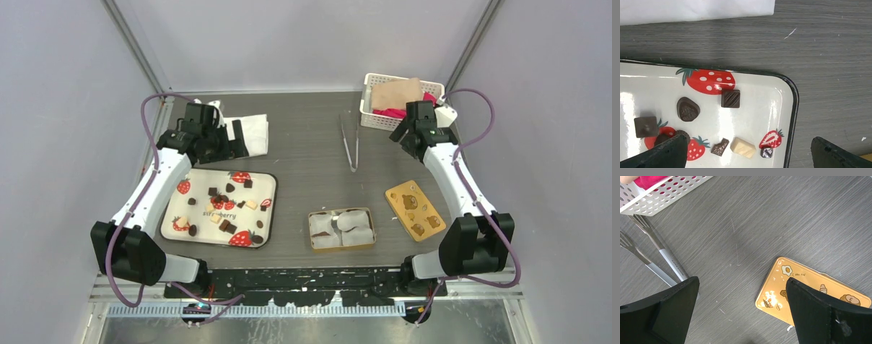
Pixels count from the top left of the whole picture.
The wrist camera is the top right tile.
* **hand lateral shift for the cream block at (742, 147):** Left 1.1 cm.
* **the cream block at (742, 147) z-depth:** 32.4 cm.
